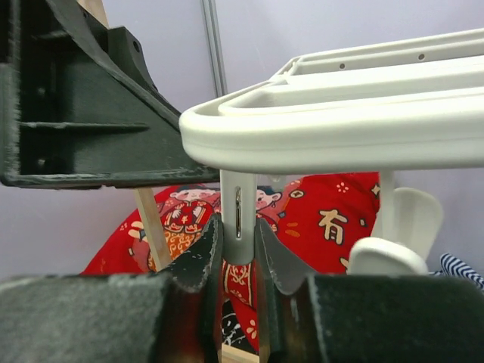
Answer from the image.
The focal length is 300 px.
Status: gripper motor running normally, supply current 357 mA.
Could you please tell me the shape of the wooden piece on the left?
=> Long, thin and straight
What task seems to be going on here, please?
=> Gripping a small hanging piece
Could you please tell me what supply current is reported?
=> The reported supply current is 357 mA.
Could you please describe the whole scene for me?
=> A dark gripper at the bottom of the view is closed around a pale piece hanging beneath a white plastic frame. A black, angular plastic part and a wooden stick are on the left. Behind them, red fabric printed with colourful figures and Chinese characters lies against a pale wall.
